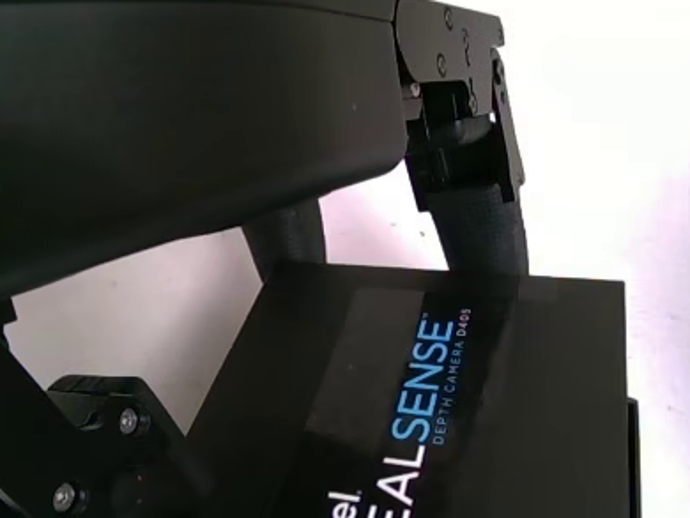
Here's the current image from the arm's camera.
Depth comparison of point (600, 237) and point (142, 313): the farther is point (600, 237).
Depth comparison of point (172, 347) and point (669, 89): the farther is point (669, 89).
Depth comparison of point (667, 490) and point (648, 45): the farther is point (648, 45).
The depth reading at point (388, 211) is 308 mm.
